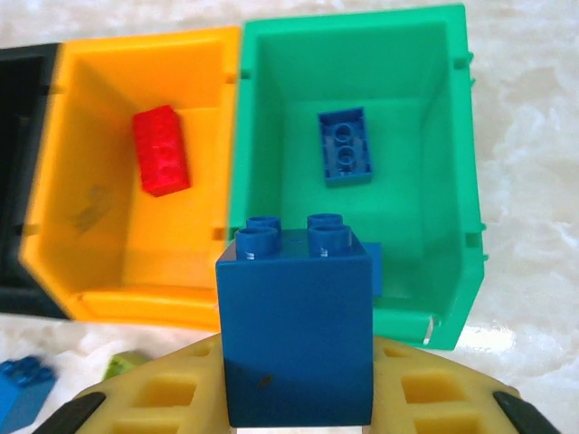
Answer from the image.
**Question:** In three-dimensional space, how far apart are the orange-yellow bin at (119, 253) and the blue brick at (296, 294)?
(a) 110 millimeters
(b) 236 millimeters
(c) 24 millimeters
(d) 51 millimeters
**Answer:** b

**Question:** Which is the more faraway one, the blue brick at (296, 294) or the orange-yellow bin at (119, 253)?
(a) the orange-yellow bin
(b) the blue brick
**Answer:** a

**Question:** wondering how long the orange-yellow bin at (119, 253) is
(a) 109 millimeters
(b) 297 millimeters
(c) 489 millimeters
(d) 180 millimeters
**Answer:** d

